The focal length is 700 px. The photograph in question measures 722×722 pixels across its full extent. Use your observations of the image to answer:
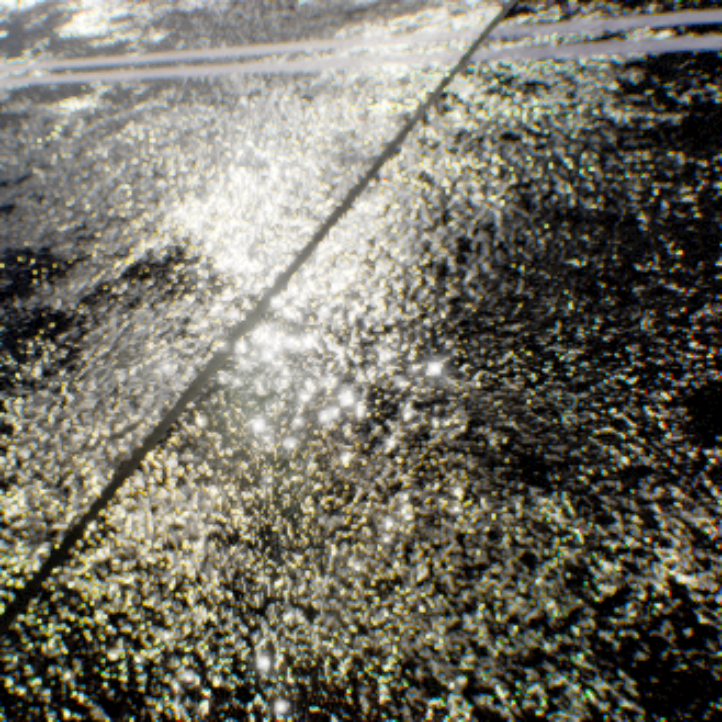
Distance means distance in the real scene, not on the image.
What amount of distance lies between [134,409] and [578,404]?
4.27 feet

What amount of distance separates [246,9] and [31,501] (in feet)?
13.8

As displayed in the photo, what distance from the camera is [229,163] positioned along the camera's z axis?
3.29 metres

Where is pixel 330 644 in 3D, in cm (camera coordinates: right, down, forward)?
(-7, 61, 151)

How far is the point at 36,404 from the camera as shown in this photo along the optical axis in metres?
2.29

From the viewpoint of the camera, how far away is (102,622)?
1638 mm

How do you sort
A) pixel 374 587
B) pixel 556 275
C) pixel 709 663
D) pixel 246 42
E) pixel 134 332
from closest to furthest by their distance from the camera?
1. pixel 709 663
2. pixel 374 587
3. pixel 556 275
4. pixel 134 332
5. pixel 246 42

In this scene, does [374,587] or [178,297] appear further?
[178,297]

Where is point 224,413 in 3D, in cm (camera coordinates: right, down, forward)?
(-42, 16, 208)

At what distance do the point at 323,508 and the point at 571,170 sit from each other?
1.59m

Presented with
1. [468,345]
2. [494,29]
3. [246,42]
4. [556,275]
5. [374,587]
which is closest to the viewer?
[374,587]

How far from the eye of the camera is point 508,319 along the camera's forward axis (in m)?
2.14

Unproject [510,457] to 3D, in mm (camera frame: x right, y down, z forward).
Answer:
(354, 238, 1782)

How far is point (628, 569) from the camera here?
1.53 metres

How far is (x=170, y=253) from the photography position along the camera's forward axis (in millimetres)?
2819

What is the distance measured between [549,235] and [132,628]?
1731mm

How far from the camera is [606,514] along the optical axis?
5.34ft

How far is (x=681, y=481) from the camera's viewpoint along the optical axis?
5.43ft

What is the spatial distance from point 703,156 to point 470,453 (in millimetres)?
1432

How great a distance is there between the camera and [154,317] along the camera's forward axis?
2515 mm

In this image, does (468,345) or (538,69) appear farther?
(538,69)

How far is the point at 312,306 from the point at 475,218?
66 cm

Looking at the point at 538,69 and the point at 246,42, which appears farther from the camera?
the point at 246,42
